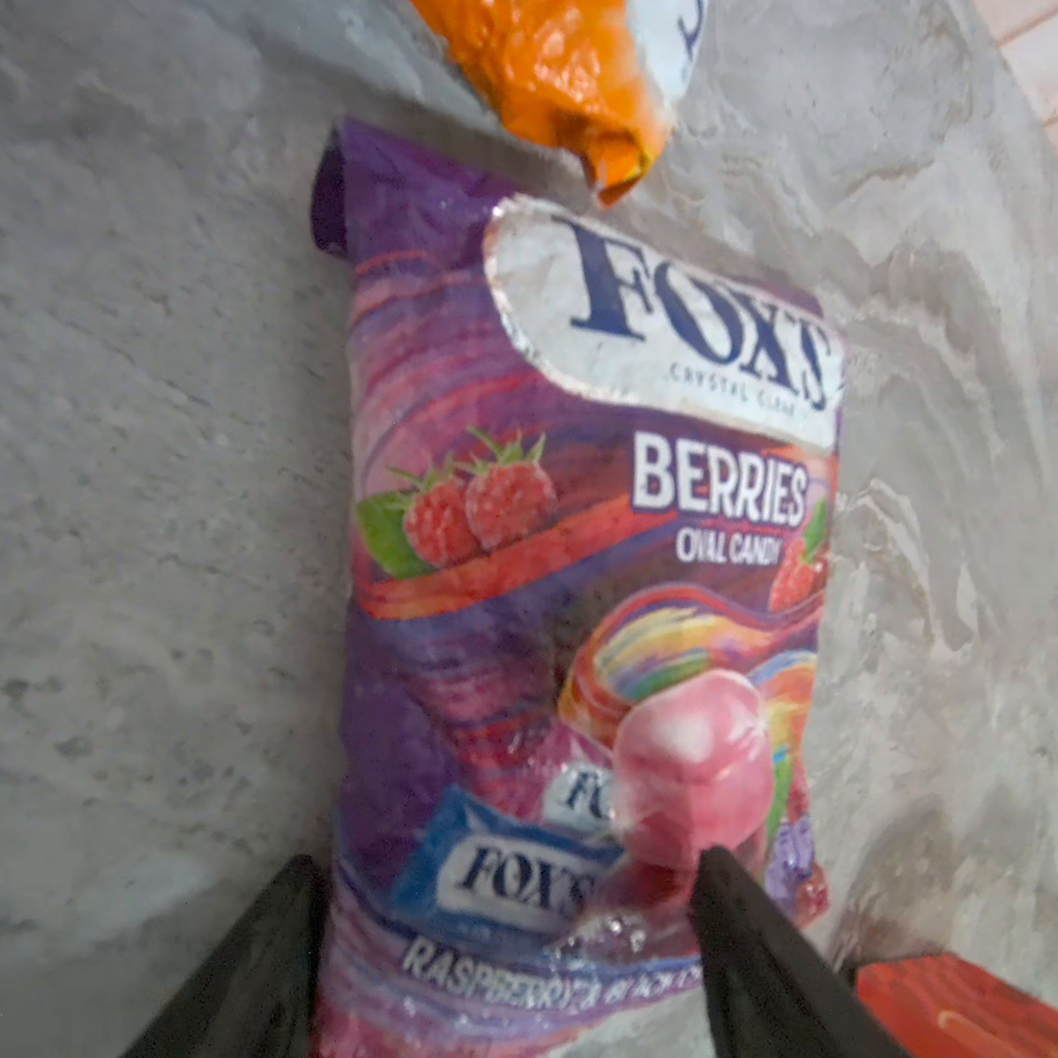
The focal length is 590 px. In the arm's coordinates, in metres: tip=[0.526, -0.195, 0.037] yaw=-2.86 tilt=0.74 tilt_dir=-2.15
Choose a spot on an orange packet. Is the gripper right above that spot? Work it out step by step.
Orange packet: at (579, 71)
Where the gripper would land: (502, 889)
Error right in the image: about 0.005 m
Error up in the image: about 0.115 m
Image right, in the arm's axes = (cos(yaw), sin(yaw)) = (cos(-2.86), sin(-2.86)) = (-0.961, -0.278)
Image up, in the arm's axes = (-sin(yaw), cos(yaw)) = (0.278, -0.961)
Move = error right * image right + error up * image up = 0.005 * (-0.961, -0.278) + 0.115 * (0.278, -0.961) = (0.027, -0.112) m
Goal = tip + move = (0.526, -0.195) + (0.027, -0.112) = (0.553, -0.307) m
Distance to move = sqrt(0.027^2 + (-0.112)^2) = 0.115 m
Lined up (within 0.02 m)? 0.115 >= 0.02, so no
